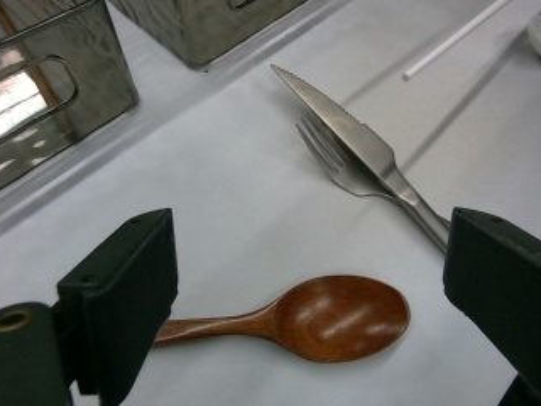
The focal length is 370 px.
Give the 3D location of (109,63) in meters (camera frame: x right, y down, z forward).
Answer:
(-0.091, -0.078, 0.208)

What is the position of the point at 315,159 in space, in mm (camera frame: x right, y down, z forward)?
(29, -27, 233)

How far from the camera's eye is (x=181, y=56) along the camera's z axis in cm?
26.0

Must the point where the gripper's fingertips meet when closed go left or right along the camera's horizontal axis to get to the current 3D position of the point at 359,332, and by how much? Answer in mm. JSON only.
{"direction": "right", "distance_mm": 30}

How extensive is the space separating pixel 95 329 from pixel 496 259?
8.1cm

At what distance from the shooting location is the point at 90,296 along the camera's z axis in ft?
0.209

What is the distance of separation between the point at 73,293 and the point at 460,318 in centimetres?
19.1

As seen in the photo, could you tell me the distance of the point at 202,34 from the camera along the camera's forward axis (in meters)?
0.242

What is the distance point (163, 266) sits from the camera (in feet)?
0.296

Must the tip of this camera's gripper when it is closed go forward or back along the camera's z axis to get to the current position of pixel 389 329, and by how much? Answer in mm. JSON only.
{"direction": "forward", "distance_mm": 60}

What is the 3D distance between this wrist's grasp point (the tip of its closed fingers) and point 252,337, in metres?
0.095

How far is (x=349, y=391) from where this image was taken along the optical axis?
175 millimetres

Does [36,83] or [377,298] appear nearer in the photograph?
[377,298]

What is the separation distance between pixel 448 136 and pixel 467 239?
0.183 metres

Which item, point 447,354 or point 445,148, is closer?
point 447,354

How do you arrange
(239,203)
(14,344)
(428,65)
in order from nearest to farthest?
(14,344) → (239,203) → (428,65)

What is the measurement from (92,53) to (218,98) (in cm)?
8.2

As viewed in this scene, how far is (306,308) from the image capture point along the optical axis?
7.16 inches

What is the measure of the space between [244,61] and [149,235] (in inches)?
8.47

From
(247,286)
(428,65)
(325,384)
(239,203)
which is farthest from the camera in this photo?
(428,65)

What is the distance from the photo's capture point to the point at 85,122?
223mm

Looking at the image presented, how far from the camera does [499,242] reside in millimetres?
77

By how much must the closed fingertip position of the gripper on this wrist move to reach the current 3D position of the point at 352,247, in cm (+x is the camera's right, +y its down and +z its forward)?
(3.3, 1.8, 9.4)

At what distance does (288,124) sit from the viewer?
0.245 metres

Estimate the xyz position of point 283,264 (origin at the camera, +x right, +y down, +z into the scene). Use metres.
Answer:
(0.007, 0.034, 0.202)

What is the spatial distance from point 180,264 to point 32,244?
0.081 m

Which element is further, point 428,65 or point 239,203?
point 428,65
